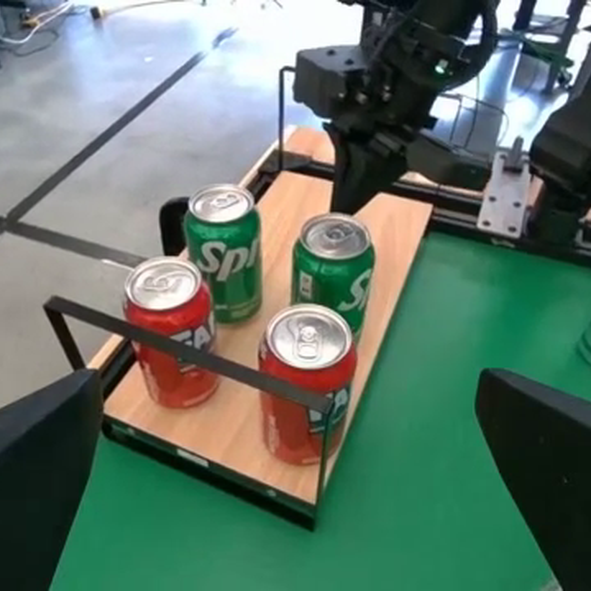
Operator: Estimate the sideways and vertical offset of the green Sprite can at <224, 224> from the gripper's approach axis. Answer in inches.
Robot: left: 1.0 and down: 1.4
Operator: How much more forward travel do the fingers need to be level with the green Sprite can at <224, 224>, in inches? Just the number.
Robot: 13.2
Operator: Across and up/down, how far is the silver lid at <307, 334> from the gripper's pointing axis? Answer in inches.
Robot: right: 1.3 and down: 3.4
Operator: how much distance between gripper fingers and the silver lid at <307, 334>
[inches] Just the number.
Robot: 9.6
